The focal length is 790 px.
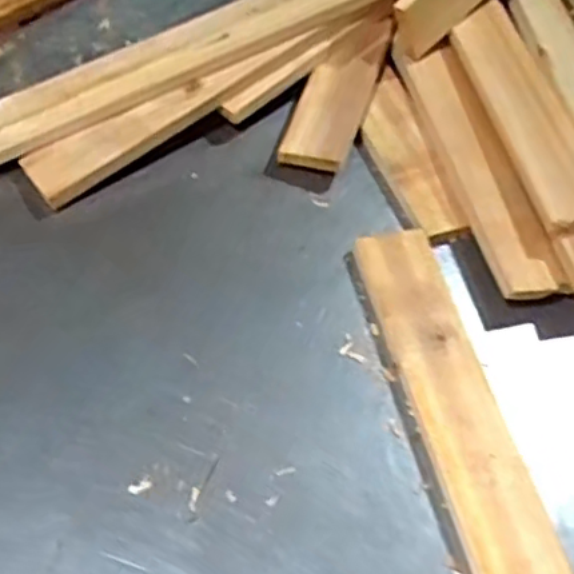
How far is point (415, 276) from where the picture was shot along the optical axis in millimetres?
627

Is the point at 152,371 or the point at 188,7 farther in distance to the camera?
the point at 188,7

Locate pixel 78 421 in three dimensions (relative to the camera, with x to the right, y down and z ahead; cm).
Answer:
(-14.8, 9.5, 56.2)

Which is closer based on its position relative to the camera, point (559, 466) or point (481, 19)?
point (559, 466)

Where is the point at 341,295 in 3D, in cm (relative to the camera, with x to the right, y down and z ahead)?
(4.3, 0.7, 63.6)

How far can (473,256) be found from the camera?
2.126 ft

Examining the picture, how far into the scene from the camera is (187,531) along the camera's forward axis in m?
0.522

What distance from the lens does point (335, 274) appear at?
2.122ft

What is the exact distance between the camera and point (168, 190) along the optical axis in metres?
0.684

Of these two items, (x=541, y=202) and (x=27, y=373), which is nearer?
(x=27, y=373)

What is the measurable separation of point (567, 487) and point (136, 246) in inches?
14.72

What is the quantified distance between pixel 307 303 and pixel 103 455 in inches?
7.65

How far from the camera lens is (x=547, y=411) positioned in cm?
58.3

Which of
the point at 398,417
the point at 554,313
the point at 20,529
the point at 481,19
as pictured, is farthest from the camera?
the point at 481,19

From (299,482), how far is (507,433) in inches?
5.98

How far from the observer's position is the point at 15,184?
26.51 inches

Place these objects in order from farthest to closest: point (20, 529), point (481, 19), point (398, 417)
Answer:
point (481, 19) → point (398, 417) → point (20, 529)

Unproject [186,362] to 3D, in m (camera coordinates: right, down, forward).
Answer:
(-0.076, 0.057, 0.597)

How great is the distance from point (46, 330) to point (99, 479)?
0.421 ft

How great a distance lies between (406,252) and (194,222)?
0.583ft

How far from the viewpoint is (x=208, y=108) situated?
0.713 metres

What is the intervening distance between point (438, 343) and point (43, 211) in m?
0.341

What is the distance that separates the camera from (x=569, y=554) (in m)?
0.530
